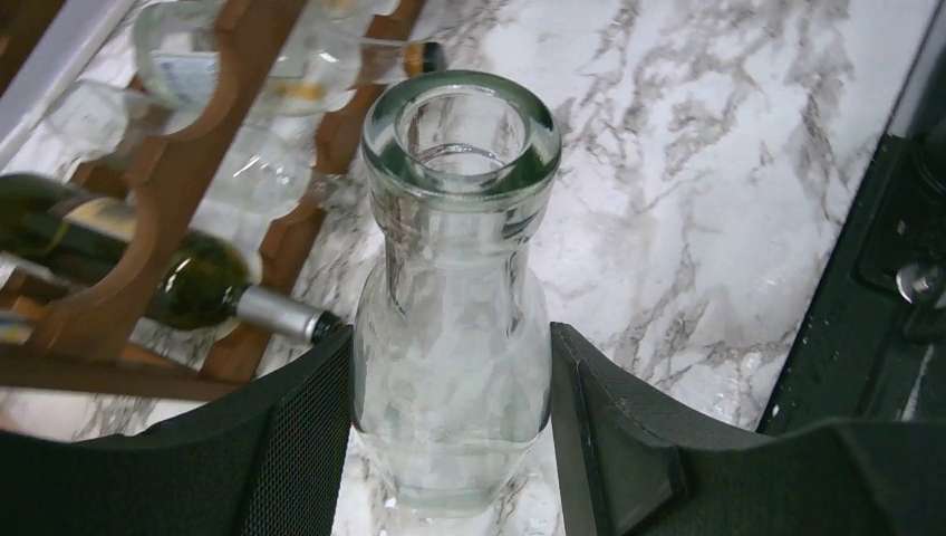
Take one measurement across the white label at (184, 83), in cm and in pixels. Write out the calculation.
Actual span ≈ 4.0 cm
Opposite edges: (184, 103), (185, 54)
Apparent span = √((185 − 184)² + (103 − 54)²) = 49 px
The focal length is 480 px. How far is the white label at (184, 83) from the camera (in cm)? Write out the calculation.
Distance from the camera = focal length × actual span / apparent span = 480 × 4.0 / 49 = 39.2 cm
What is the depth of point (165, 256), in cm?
26.2
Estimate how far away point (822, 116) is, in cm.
33.9
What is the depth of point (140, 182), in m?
0.243
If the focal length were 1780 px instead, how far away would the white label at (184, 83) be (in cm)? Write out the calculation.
Distance from the camera = focal length × actual span / apparent span = 1780 × 4.0 / 49 = 145.3 cm
